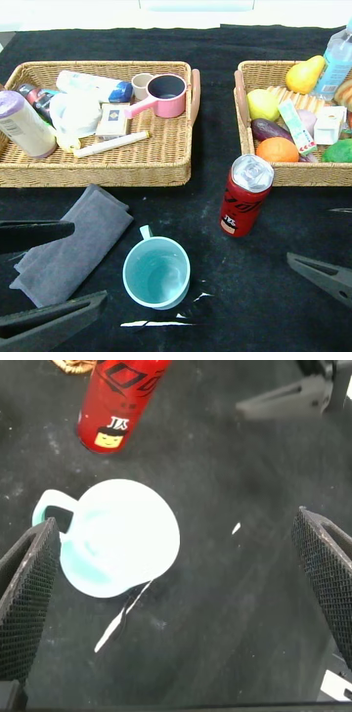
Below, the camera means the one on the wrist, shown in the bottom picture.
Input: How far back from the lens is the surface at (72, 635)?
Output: Approximately 267 millimetres.
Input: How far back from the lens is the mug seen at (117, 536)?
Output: Approximately 218 millimetres.
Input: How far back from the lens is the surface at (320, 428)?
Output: Approximately 592 millimetres.
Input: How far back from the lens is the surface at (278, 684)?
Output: Approximately 355 millimetres.
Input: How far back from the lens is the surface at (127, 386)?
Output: Approximately 264 millimetres.
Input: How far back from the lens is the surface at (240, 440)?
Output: Approximately 471 millimetres.
